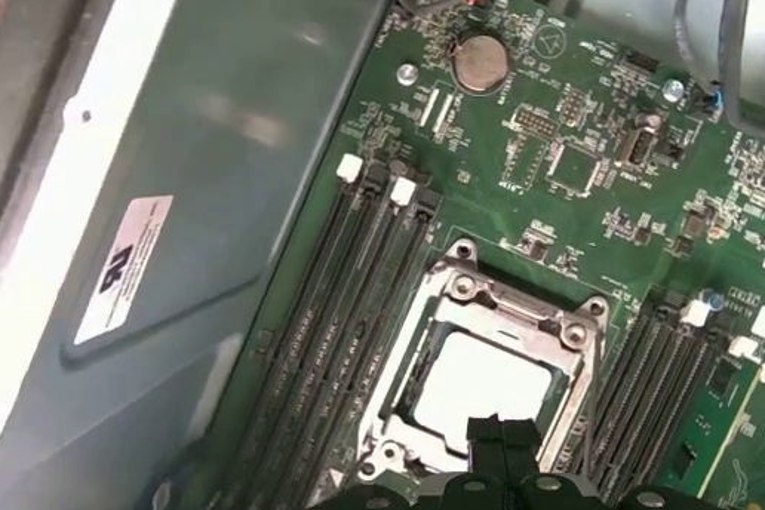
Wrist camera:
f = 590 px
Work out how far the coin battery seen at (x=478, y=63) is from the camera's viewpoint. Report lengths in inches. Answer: 8.6 inches
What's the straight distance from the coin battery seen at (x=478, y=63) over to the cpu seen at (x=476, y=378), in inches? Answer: 4.7 inches
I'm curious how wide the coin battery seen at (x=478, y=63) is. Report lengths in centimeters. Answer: 2.0 centimeters
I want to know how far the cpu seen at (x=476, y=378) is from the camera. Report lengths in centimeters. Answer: 22.4 centimeters
